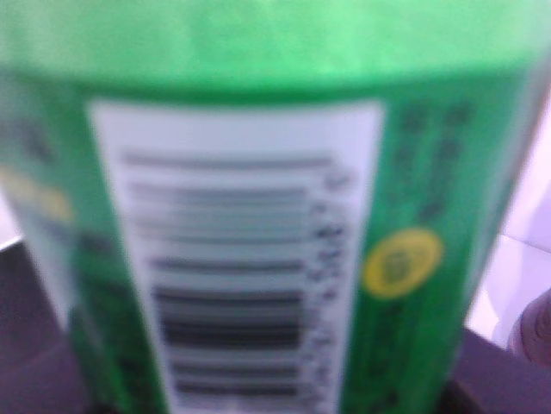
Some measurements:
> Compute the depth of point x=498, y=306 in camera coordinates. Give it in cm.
approximately 24.0 cm
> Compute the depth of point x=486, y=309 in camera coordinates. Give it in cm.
approximately 23.9 cm
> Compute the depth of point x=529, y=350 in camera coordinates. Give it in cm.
approximately 19.5 cm
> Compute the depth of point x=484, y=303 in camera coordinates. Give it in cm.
approximately 24.3 cm
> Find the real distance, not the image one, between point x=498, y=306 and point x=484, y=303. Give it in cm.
approximately 0.7 cm
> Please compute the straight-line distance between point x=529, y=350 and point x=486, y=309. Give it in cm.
approximately 4.5 cm
